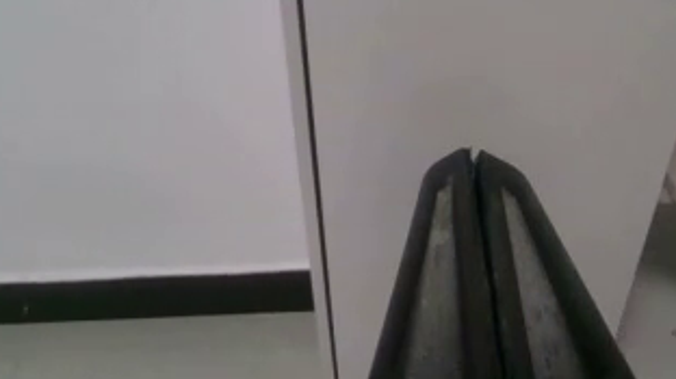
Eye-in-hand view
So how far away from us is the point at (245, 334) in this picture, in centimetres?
It's 90.5 cm away.
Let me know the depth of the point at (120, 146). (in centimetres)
I'd estimate 77.7 cm.
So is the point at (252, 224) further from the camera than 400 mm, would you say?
Yes
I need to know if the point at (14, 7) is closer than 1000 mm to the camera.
Yes
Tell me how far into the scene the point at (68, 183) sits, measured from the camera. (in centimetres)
Somewhere near 80.9 cm.
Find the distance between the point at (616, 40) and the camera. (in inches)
The depth is 15.5 in.
